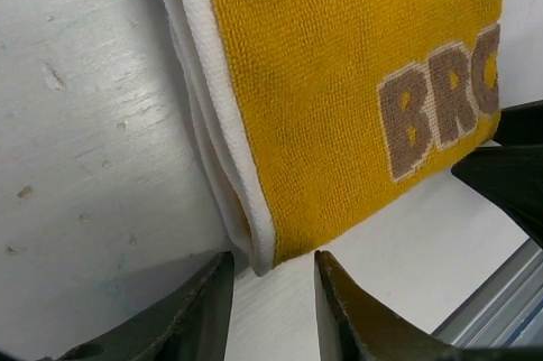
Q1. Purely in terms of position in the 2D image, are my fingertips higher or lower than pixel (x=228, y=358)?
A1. higher

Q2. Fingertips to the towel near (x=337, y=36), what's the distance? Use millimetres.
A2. 74

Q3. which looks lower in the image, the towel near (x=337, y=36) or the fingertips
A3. the fingertips

